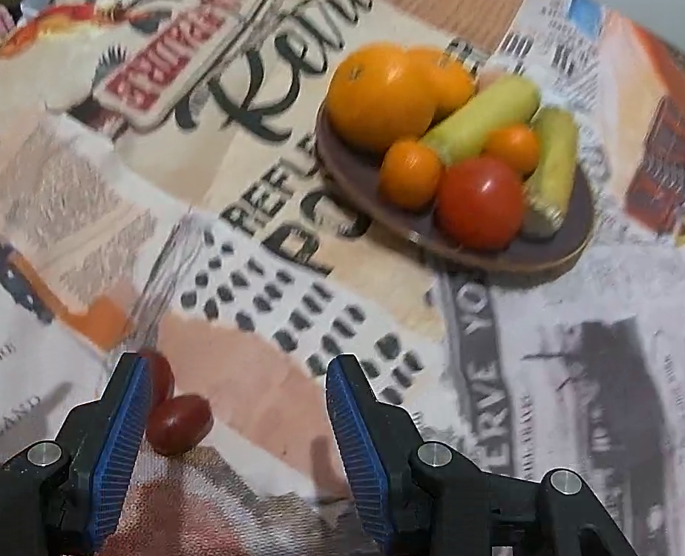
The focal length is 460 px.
**how much behind the point at 522,416 is the point at 461,283
No need to be exact. Tell me briefly.**
Roughly 4 centimeters.

**I need to know: is the point at 437,21 nearer the camera than the point at 482,422 is?**
Nope.

**Tell me how far into the scene the point at 562,185 sits, measured from the camera. No need to be exact. Answer in a sentence.**
I'd say 25 centimeters.

**What's the depth of the point at 356,158 in this frame? No need to be exact. Tell me briefly.**
27 centimeters or so.

**the depth at the point at 285,127? No need to be exact. Tell me briefly.**
Approximately 29 centimeters.

